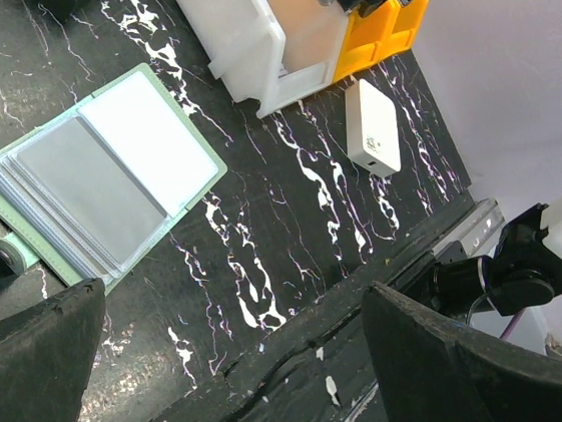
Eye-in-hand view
In a straight line, how far is the white box located at (372, 111) from the fingertips? No need to be exact. Answer: roughly 0.42 metres
